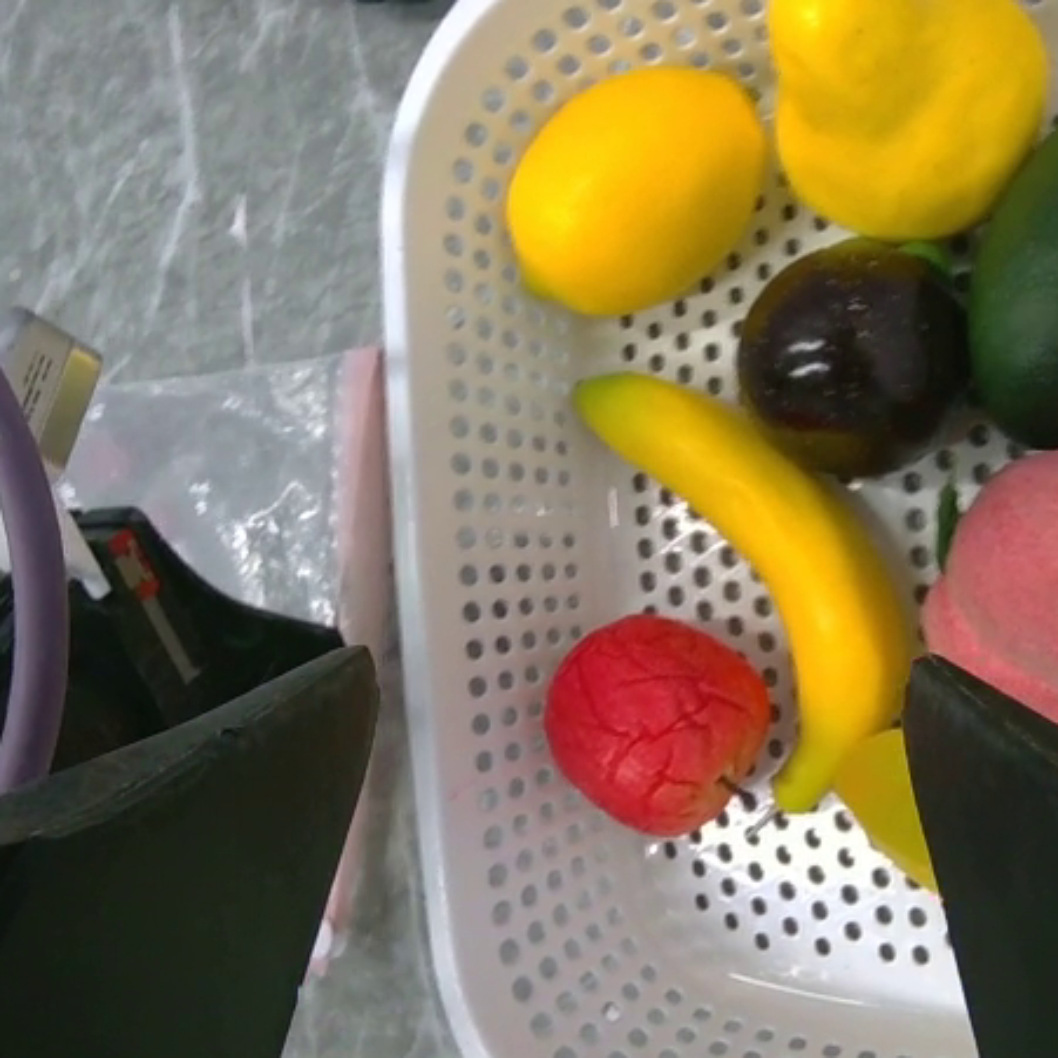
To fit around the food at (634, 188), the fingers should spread 3 inches.
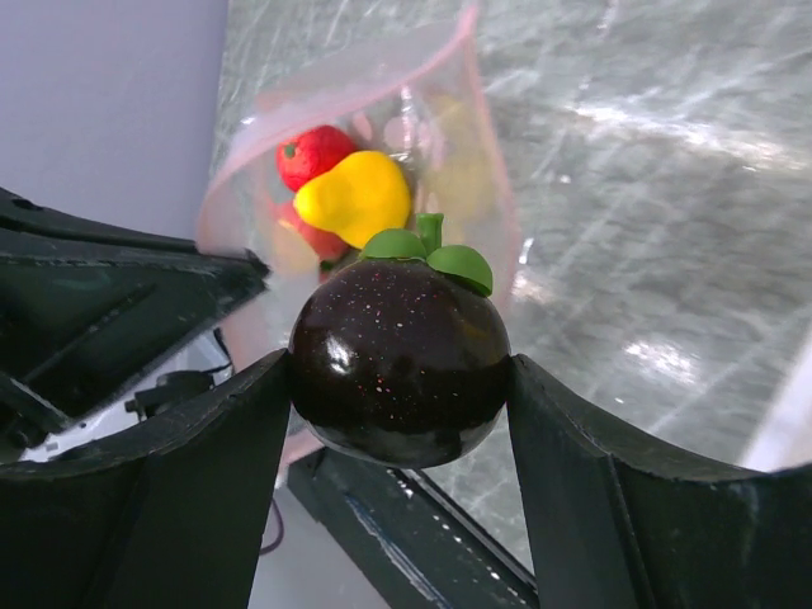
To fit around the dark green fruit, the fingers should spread 2 inches.
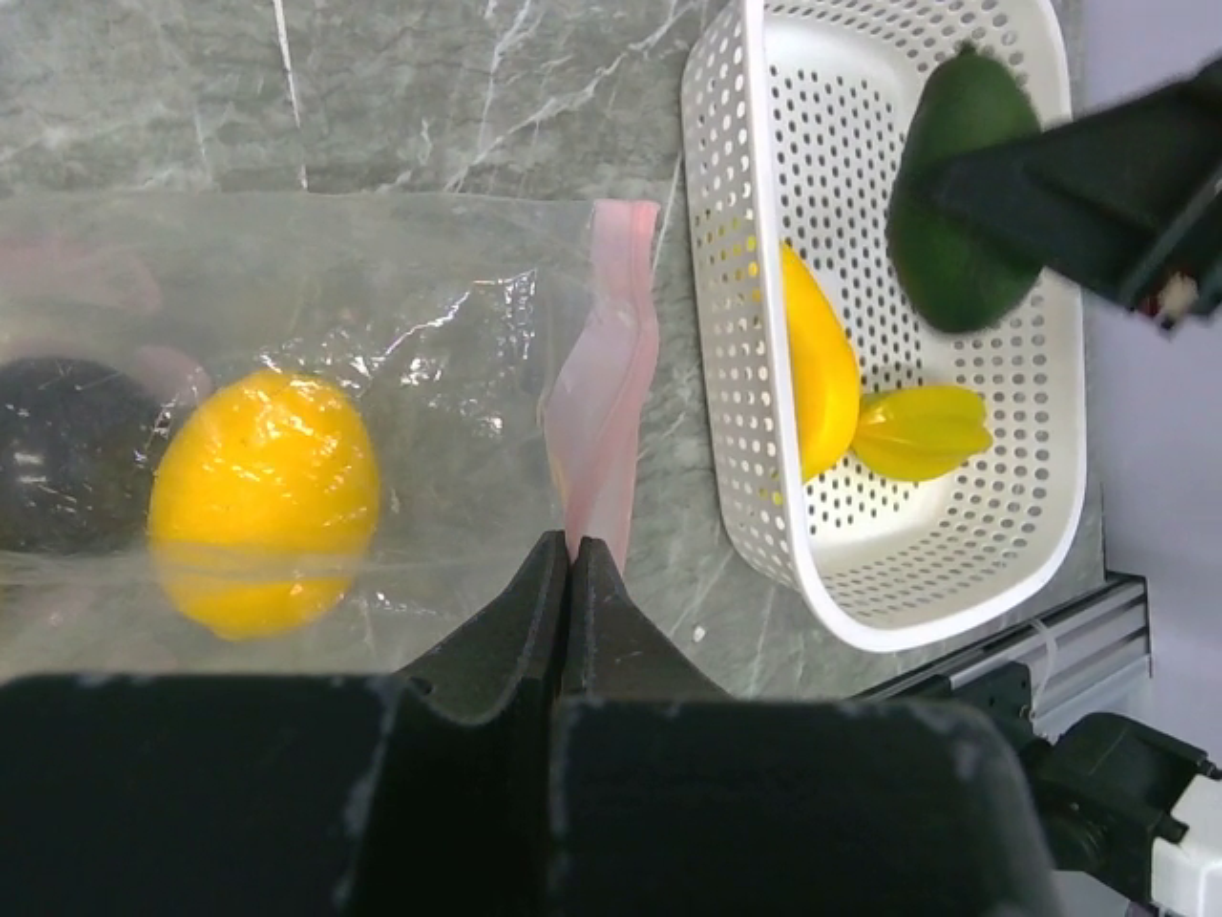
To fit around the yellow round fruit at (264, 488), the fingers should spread 3 inches.
